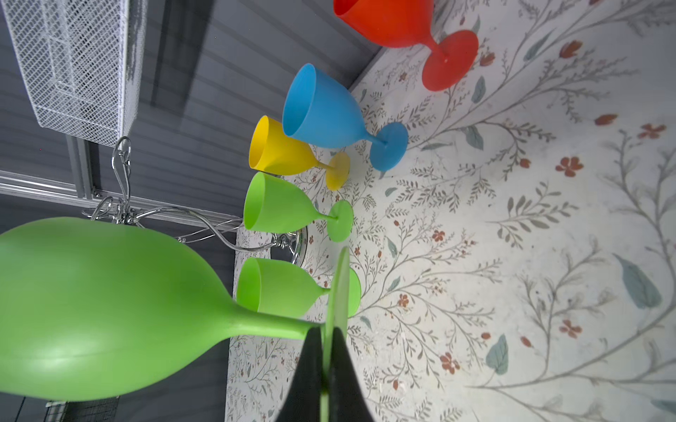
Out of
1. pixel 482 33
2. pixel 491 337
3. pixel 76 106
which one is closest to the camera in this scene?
pixel 491 337

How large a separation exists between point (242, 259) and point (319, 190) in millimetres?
471

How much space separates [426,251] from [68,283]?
30.3 cm

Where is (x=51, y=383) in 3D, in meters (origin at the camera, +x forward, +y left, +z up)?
(0.089, 0.103, -0.063)

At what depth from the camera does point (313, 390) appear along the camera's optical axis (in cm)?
6.2

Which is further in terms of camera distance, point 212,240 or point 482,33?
point 212,240

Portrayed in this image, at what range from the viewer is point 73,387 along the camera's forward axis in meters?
0.091

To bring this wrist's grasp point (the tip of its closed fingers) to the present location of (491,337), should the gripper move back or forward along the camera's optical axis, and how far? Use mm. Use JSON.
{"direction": "forward", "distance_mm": 130}

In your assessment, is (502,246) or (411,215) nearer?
(502,246)

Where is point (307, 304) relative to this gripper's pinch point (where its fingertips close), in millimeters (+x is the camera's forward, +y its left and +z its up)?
(226, 23, -75)

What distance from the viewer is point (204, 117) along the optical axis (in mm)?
563

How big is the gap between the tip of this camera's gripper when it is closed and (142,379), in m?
0.080

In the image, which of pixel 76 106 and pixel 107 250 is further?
pixel 76 106

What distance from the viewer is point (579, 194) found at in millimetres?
196

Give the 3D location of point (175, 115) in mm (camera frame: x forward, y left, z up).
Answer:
(549, 348, 196)

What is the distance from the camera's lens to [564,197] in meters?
0.202

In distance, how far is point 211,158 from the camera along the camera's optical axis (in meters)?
0.682

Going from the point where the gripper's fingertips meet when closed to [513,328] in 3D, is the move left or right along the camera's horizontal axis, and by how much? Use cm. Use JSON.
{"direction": "right", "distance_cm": 17.0}

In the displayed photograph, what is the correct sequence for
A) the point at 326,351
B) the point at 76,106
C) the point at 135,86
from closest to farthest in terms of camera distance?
the point at 326,351, the point at 76,106, the point at 135,86

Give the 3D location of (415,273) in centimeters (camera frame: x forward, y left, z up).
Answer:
(30.0, -11.4, -8.1)

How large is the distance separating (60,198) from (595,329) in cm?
111.6

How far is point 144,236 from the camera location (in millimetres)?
111

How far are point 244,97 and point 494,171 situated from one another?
0.495 meters

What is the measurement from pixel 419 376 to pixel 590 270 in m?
0.190

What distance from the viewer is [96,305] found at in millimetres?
91

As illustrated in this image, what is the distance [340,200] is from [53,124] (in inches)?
19.35

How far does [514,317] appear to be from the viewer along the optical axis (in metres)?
0.213
